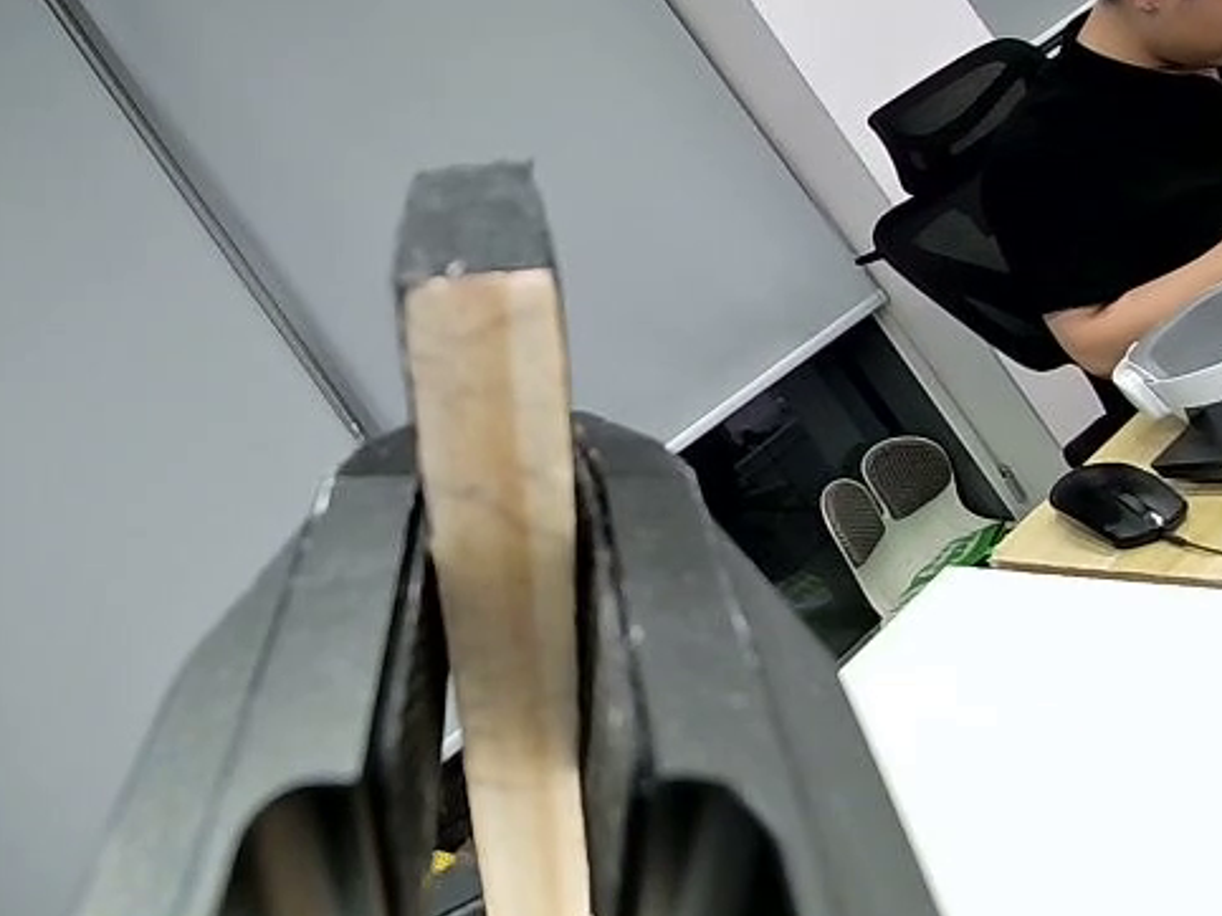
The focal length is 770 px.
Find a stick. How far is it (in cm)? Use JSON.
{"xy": [479, 302], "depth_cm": 6.4}
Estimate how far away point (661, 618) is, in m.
0.06
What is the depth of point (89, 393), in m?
1.39
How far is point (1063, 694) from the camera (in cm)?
44.0
